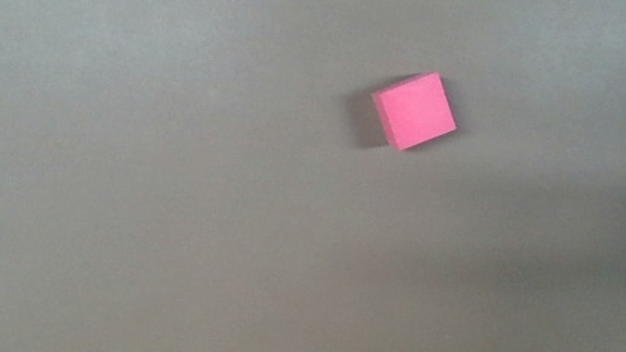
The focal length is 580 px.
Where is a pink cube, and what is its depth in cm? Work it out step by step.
Position in the image: (411, 107)
Endpoints: (382, 122), (446, 99)
Apparent size = sqrt((446 - 382)**2 + (122 - 99)**2) = 68 px
Real size ~ 6.4 cm
Distance = focal length * real size / apparent size = 580 * 6.4 / 68 = 54.6 cm
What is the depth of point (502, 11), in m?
0.596
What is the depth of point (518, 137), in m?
0.621
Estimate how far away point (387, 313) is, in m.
0.664
